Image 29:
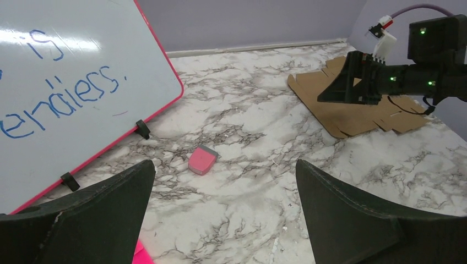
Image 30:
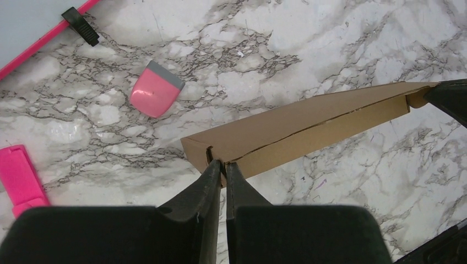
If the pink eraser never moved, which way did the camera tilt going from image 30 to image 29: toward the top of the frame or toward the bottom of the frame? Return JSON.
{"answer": "toward the top of the frame"}
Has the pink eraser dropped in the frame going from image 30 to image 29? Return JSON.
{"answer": "yes"}
